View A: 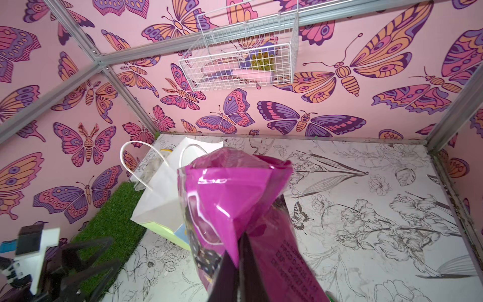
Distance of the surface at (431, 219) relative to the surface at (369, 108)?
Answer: 12.5 inches.
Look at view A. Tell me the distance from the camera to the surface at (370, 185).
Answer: 20.1 inches.
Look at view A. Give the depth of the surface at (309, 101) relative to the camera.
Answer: 23.4 inches.
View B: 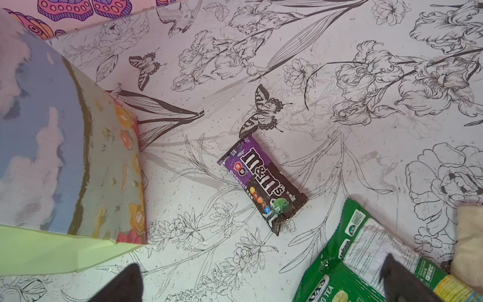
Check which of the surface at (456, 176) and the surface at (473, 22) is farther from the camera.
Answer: The surface at (473, 22).
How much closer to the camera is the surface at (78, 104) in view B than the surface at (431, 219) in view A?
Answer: 5.9 inches.
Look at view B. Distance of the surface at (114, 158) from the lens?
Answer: 12.5 inches.
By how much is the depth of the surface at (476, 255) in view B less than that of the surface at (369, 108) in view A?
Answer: 12.7 inches.
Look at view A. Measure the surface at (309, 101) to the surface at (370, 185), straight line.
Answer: 12.1 inches.
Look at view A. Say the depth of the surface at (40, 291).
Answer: 10.6 inches.
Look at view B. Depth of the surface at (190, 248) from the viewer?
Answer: 13.2 inches.
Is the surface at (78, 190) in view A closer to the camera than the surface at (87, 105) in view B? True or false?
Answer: False.
